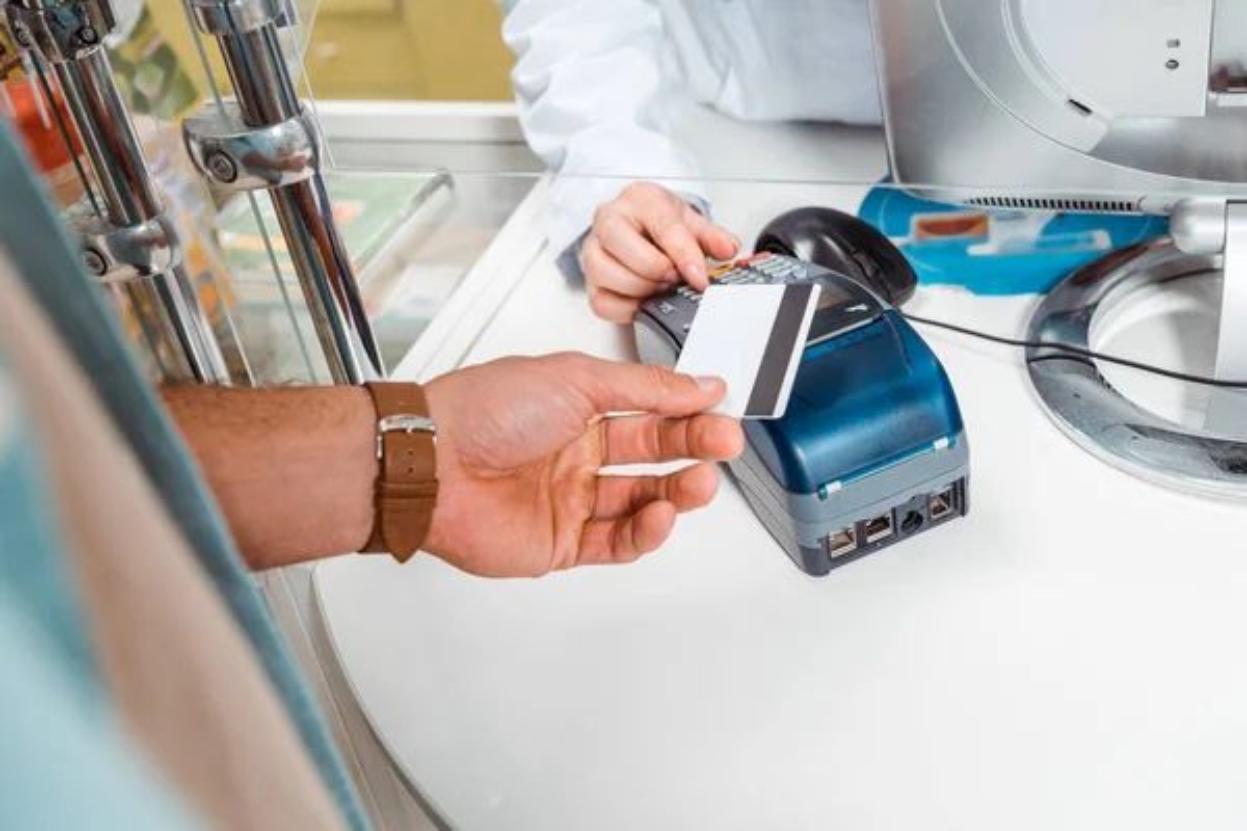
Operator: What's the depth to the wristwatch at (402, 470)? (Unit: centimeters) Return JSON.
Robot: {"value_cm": 65.5}
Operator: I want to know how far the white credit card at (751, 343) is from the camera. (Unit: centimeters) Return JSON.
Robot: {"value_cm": 70.4}
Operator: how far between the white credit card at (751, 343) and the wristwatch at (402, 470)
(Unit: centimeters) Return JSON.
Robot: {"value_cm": 15.3}
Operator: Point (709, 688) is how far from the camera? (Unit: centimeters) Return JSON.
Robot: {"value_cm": 64.5}
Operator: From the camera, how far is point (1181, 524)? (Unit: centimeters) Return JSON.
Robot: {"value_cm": 67.8}
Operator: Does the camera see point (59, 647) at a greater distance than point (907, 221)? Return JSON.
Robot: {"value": false}
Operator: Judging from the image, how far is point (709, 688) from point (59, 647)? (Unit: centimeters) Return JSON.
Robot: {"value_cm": 33.2}
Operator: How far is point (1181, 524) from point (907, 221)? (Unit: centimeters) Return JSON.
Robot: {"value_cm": 24.6}
